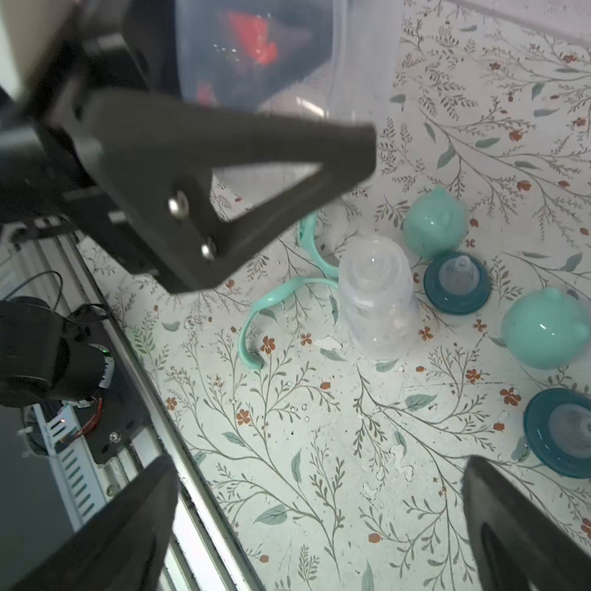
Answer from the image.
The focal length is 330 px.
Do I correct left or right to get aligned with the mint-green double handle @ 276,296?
left
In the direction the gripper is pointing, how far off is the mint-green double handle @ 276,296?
286 mm
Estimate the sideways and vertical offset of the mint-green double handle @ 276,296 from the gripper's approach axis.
left: 55 mm, then down: 95 mm
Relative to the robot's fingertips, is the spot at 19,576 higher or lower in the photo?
lower
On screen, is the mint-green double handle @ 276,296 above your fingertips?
yes
